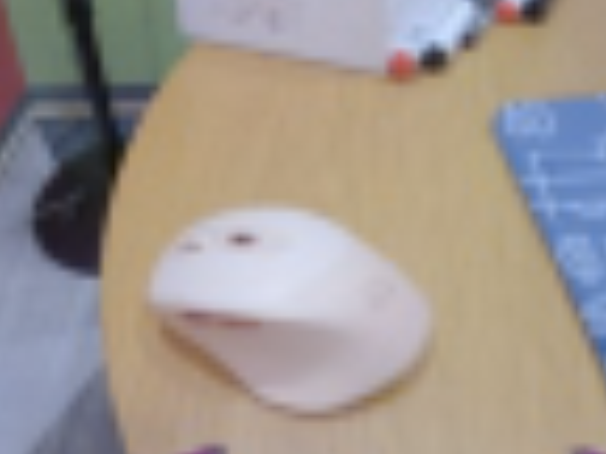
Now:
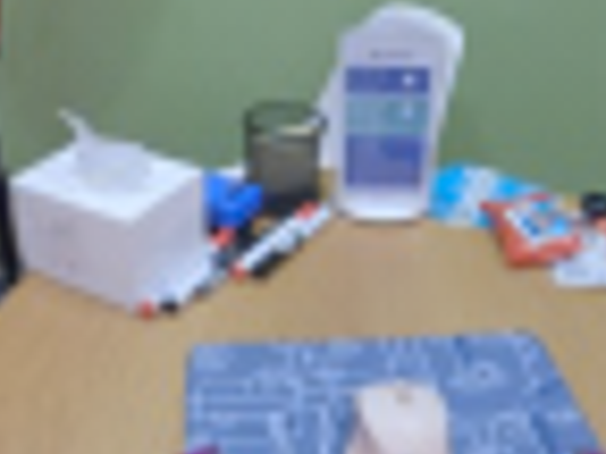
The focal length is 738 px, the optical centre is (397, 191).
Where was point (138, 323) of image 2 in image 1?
[393, 88]
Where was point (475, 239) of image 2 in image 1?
out of view
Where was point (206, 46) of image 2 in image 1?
out of view
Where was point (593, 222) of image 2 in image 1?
out of view
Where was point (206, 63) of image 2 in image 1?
out of view
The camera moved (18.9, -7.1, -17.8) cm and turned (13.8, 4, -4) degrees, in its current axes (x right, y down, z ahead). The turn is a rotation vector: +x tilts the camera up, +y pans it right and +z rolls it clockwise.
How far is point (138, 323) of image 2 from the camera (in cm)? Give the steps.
In image 1: (393, 88)
Lens distortion: too large to triangulate
Depth by eye ≈ 59.8 cm
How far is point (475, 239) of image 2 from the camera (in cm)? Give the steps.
In image 1: out of view, so can't triangulate
Depth by eye ≈ 78.9 cm
